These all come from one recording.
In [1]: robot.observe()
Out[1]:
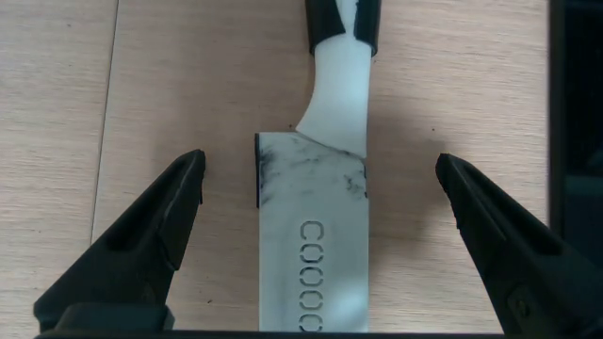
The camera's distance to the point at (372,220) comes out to 15 centimeters.
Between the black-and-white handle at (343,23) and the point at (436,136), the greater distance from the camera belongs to the point at (436,136).
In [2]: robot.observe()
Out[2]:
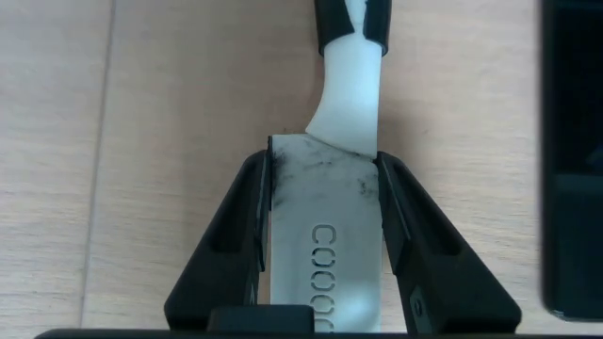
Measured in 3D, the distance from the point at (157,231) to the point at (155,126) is 5 centimeters.
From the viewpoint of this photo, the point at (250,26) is 16 centimeters away.
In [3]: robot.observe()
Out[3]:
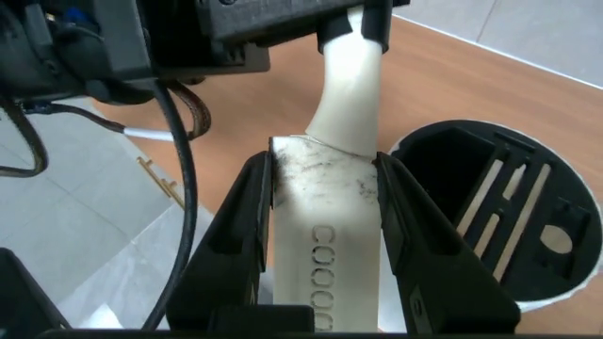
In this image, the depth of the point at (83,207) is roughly 104 centimeters.
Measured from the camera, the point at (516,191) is 23 centimeters away.
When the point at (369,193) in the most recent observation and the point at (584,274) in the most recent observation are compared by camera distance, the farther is the point at (584,274) in the most recent observation.
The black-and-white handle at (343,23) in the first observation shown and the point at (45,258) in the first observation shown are 18 centimeters apart.
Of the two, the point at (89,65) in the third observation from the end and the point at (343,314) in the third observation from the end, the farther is the point at (89,65) in the third observation from the end.
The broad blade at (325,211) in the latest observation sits 12 centimeters from the camera.
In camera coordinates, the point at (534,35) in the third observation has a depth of 55 centimeters.
